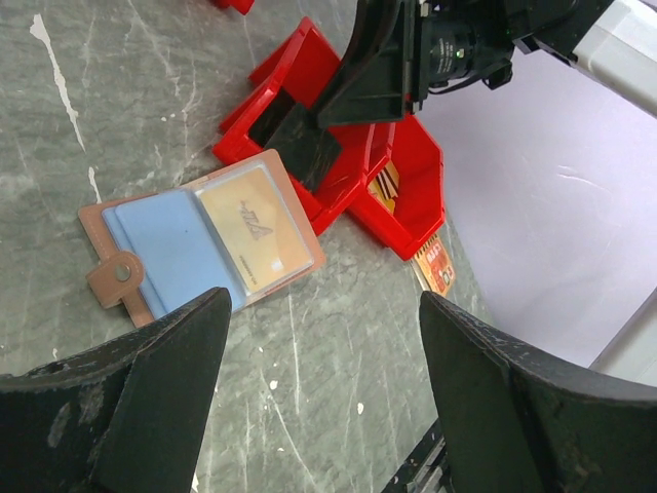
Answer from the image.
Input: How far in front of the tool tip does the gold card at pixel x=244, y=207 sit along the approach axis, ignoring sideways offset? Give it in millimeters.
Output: 139
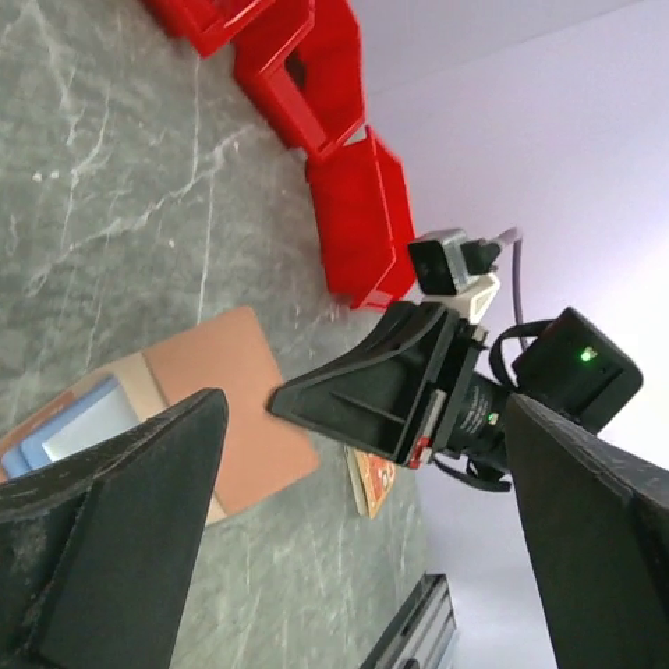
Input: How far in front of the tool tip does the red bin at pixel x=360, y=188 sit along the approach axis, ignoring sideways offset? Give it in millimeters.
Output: 389
